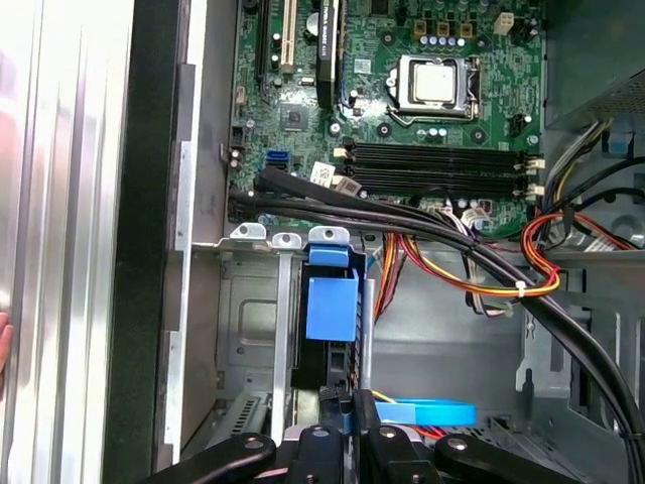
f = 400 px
Of the two, point <528, 441> and point <201, 153>, the farther is point <528, 441>.
The estimated depth of the disk seen at <332, 308> from the camera is 16.9 cm.
The camera is separated from point <223, 61> by 28.8 cm.
